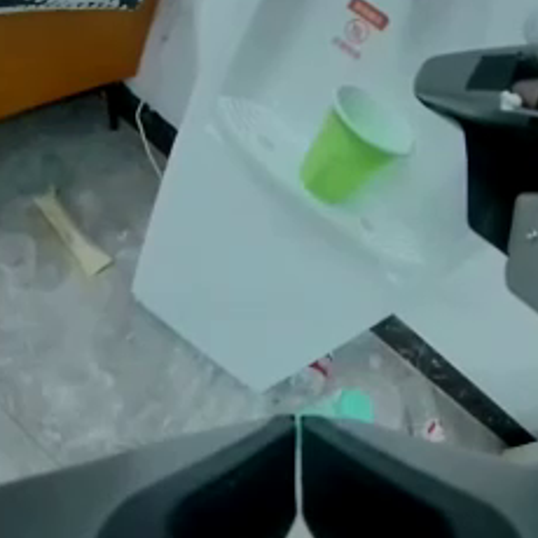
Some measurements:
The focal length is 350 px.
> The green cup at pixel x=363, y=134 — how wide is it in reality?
5.1 cm
